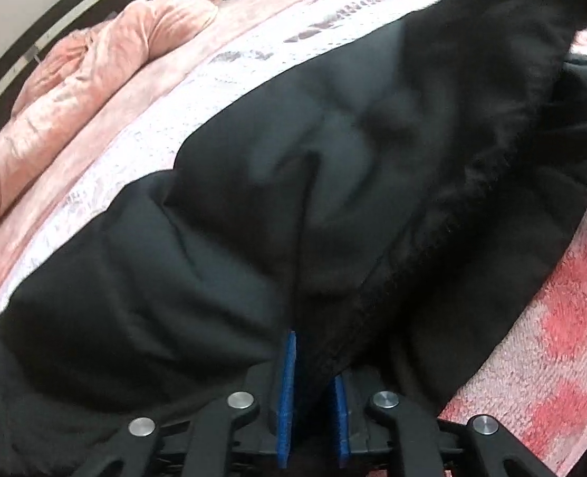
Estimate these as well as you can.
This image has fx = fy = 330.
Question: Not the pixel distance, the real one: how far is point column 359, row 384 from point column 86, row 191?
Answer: Close to 42.7 cm.

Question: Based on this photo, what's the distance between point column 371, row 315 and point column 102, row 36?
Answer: 103.9 cm or so.

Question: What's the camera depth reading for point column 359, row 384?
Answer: The depth is 8.6 cm.

